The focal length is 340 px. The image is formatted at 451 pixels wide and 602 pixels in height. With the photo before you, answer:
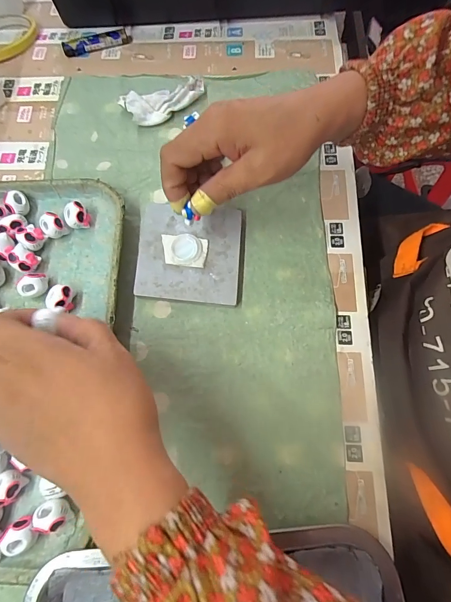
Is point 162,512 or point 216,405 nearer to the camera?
point 162,512

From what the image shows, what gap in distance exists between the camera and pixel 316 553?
10.11 inches

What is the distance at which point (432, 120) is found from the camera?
0.254 metres

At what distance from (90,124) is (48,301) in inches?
8.42

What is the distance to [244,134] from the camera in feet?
0.785

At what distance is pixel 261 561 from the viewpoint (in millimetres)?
152

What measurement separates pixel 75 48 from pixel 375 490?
0.562 m

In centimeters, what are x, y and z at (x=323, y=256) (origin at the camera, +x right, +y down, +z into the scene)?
(9.5, -4.4, 33.4)

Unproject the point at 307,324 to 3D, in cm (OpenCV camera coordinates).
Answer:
(7.4, 2.1, 31.3)

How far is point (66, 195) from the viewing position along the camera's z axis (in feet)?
1.124

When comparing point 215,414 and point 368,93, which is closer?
point 368,93

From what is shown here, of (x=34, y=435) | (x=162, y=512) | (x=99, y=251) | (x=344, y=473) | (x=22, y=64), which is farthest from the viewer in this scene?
(x=22, y=64)

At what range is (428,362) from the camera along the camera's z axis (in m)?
0.273

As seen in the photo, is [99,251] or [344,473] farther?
[99,251]

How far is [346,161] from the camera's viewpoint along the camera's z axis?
360 millimetres

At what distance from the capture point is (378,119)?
0.263 meters

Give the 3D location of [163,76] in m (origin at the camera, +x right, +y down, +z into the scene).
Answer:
(-0.075, -0.269, 0.399)

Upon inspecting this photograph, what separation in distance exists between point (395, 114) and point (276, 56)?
22.1 cm

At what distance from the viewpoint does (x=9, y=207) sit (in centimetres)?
32.5

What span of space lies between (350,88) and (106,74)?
30.6 cm

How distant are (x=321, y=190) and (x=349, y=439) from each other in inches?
9.48

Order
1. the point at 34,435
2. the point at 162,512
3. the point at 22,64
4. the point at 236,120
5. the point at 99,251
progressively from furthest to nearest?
the point at 22,64
the point at 99,251
the point at 236,120
the point at 34,435
the point at 162,512
